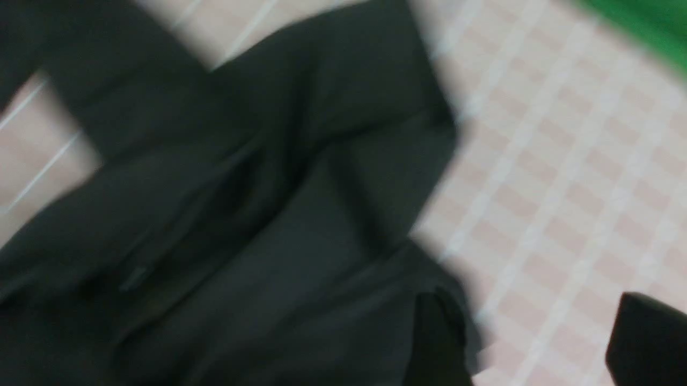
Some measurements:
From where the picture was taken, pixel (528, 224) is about 39.3 cm away.
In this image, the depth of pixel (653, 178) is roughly 41.1 cm.
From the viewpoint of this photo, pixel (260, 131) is 38.1 cm away.
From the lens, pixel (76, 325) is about 33.7 cm away.
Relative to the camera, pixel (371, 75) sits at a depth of 40.4 cm.
